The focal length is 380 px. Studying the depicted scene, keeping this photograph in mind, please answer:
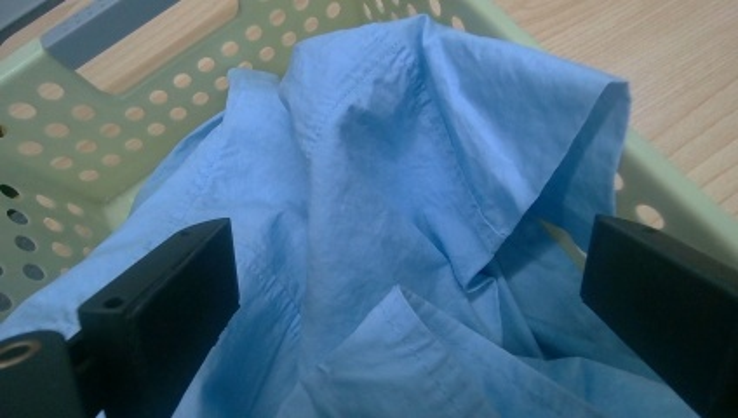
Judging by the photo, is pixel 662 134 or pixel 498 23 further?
pixel 662 134

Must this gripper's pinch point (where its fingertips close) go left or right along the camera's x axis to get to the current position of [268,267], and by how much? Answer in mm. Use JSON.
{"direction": "left", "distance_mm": 47}

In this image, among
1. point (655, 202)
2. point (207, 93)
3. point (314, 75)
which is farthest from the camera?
point (207, 93)

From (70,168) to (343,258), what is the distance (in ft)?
0.558

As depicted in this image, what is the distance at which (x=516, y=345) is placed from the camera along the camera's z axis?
0.155m

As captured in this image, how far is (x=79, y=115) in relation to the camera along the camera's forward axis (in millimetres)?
180

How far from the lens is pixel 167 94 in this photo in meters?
0.197

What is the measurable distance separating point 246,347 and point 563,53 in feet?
0.698

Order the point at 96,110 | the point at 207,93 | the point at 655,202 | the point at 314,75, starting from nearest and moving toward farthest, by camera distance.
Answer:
the point at 655,202 → the point at 314,75 → the point at 96,110 → the point at 207,93

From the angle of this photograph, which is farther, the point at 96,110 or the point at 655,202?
the point at 96,110

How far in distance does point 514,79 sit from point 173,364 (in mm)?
111

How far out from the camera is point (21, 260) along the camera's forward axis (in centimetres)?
15.8

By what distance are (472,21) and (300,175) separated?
0.292ft

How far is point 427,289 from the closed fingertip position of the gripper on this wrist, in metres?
0.043

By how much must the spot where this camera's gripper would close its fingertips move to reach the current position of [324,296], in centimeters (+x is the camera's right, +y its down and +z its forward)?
(-2.4, 2.1, 0.7)

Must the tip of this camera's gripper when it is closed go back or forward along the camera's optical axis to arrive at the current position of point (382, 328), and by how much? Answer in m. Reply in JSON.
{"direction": "back", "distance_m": 0.024}

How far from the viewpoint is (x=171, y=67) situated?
0.615 ft

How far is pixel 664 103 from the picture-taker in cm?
18.8

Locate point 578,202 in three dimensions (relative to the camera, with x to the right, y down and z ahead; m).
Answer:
(0.068, -0.002, 0.122)

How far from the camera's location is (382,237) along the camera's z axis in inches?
5.13

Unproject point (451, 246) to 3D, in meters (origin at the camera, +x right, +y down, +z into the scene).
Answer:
(0.032, 0.015, 0.147)

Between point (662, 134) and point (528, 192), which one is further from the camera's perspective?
point (662, 134)

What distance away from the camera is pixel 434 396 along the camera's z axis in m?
0.087

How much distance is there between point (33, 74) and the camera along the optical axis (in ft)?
0.521

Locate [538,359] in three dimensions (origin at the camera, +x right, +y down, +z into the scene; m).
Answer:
(0.061, 0.055, 0.136)

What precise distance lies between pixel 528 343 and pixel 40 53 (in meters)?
0.233

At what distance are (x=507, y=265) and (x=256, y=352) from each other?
4.39 inches
